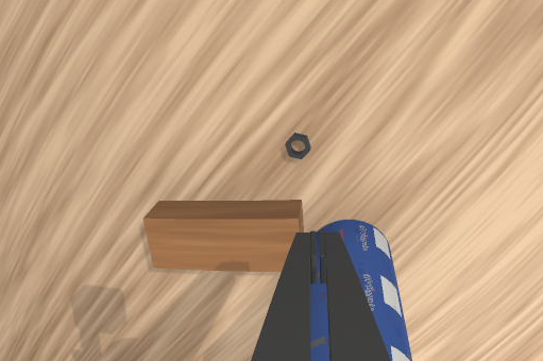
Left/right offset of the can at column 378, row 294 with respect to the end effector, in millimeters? right by 28mm
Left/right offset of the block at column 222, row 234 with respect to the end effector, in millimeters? left by 53mm
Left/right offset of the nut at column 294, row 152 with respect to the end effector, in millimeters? left by 12mm
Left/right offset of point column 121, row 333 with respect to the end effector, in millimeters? left by 151mm
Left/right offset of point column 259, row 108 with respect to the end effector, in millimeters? left by 32mm
